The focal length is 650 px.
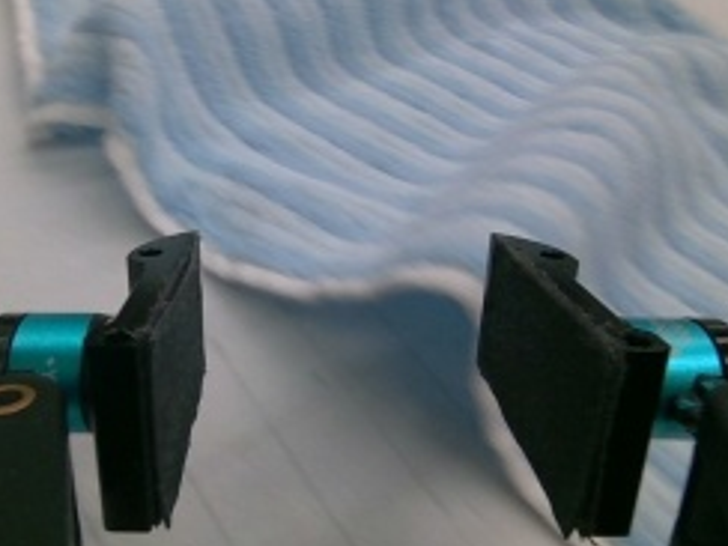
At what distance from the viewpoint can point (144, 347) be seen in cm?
7.0

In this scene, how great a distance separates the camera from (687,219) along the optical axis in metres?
0.218

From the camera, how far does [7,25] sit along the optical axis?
204 mm

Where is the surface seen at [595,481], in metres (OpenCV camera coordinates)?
(0.025, 0.023, 0.076)

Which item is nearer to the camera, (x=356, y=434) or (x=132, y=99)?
(x=356, y=434)

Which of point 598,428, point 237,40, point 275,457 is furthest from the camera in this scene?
point 237,40

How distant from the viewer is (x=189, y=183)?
0.574 ft

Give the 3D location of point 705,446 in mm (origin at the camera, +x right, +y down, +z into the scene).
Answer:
(34, 17, 71)

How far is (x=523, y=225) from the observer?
0.170 meters

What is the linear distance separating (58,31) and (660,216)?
204 millimetres

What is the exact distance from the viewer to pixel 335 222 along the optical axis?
17.9 cm

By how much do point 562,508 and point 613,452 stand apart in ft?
0.038

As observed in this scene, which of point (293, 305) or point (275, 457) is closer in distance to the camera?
point (275, 457)

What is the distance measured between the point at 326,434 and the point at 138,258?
0.208 ft

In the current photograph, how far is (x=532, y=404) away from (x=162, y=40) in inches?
5.97

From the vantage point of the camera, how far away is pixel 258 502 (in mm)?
124

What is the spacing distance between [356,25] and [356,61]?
1.2 cm

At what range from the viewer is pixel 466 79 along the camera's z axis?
0.795 feet

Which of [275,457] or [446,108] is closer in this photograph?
[275,457]

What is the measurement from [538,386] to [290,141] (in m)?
0.131

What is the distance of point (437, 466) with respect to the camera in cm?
13.9

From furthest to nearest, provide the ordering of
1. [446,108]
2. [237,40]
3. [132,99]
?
[446,108] > [237,40] > [132,99]

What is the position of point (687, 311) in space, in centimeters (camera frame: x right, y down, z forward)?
(8.8, 1.0, 19.0)
